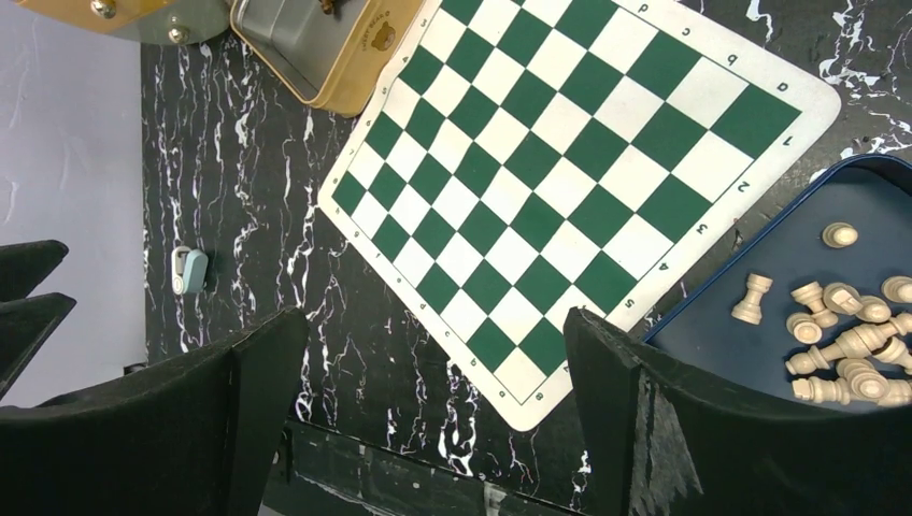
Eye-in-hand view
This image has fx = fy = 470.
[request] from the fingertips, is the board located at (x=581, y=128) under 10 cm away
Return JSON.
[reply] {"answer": false}
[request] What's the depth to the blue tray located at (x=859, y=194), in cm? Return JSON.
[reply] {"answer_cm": 27.9}
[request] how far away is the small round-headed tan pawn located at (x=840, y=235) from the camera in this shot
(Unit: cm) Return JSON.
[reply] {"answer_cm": 26.4}
